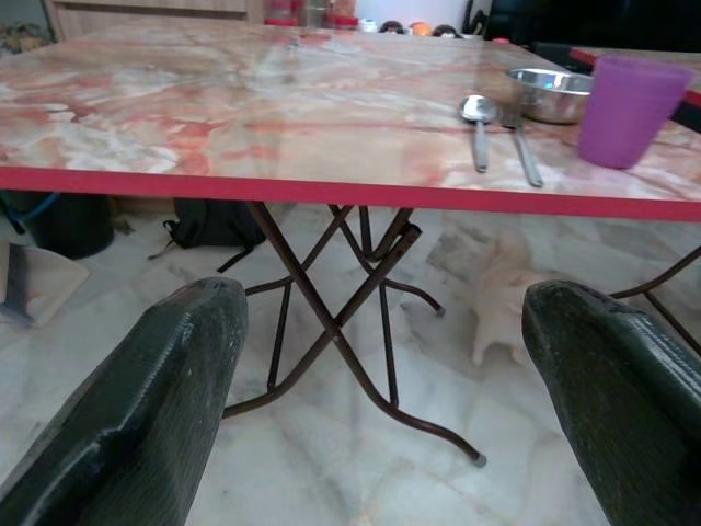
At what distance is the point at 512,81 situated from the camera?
1.681 ft

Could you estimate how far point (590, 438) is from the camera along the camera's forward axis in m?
0.076

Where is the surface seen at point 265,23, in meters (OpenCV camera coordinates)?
(-0.293, -0.797, 1.510)

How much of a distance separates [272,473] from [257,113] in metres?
0.733

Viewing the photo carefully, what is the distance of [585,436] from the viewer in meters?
0.077

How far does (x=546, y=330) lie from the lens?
92mm

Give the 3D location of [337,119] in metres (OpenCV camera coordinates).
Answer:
(-0.015, -0.145, 0.468)

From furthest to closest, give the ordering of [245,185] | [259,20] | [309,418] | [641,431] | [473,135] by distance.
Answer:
[259,20] > [309,418] > [473,135] > [245,185] > [641,431]

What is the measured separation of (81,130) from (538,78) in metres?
0.509

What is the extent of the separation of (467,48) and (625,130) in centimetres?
64.7

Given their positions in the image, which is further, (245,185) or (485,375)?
(485,375)

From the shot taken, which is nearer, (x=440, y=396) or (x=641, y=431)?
(x=641, y=431)

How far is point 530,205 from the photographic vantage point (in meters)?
0.351

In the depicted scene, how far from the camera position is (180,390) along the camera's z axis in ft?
0.214

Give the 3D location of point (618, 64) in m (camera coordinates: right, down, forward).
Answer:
(0.235, -0.171, 0.390)

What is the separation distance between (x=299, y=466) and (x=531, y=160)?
78.1 centimetres

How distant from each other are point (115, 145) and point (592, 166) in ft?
1.381

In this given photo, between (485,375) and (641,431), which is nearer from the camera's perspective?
(641,431)

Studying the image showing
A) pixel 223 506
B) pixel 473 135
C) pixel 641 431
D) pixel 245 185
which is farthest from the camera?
pixel 223 506

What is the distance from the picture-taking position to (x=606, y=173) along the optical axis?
39.5cm

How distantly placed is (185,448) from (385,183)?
29.2cm

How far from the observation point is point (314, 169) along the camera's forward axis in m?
0.358

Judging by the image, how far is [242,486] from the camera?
2.874ft
